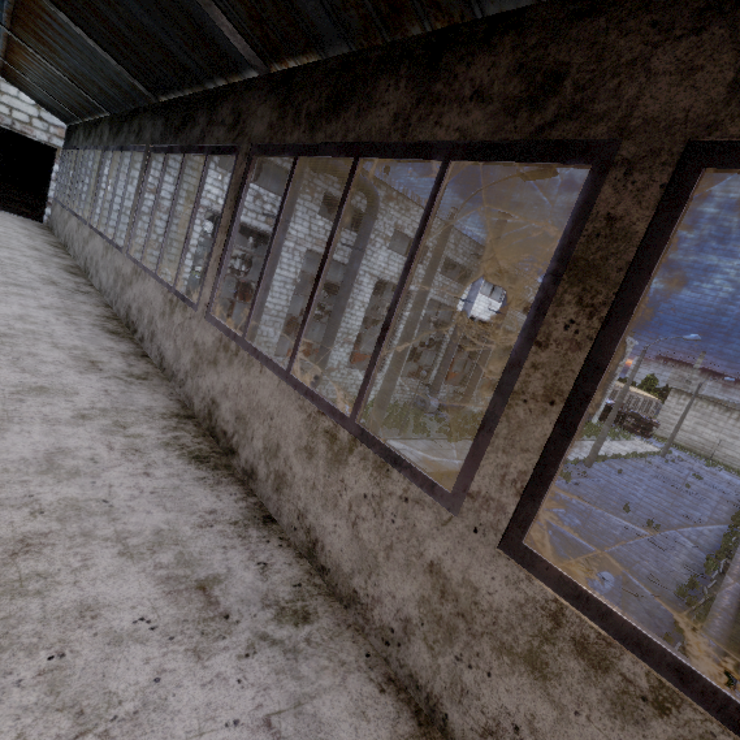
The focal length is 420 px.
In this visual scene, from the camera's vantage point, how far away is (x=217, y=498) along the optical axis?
2653 mm

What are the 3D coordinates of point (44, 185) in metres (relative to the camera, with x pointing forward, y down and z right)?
(26.29, -11.37, -20.08)

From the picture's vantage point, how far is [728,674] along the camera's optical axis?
10436 millimetres

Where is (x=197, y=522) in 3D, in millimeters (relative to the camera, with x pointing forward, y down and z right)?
(2375, 874, -987)

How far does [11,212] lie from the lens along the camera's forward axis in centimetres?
1264

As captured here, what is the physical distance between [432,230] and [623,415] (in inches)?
1892

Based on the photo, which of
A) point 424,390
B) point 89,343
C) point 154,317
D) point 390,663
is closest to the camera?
point 390,663

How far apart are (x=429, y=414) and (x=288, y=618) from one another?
2521cm

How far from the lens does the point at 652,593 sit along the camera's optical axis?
44.5 ft

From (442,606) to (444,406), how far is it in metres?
26.5

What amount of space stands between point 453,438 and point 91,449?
21.4m

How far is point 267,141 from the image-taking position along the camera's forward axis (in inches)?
131

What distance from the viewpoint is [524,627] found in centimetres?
147

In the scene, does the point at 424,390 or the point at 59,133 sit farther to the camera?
the point at 424,390

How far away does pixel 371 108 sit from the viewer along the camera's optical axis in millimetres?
2460

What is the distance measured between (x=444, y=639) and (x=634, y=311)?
57.7 inches

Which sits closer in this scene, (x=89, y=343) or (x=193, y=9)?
(x=193, y=9)

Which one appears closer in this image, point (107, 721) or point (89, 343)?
point (107, 721)

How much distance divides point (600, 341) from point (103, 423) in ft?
10.6

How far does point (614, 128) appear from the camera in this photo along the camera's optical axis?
148 cm

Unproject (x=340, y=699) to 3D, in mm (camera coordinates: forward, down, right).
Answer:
(1652, 1330, -120)

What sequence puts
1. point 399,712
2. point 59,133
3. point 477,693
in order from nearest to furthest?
point 477,693, point 399,712, point 59,133

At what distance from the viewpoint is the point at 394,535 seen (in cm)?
195
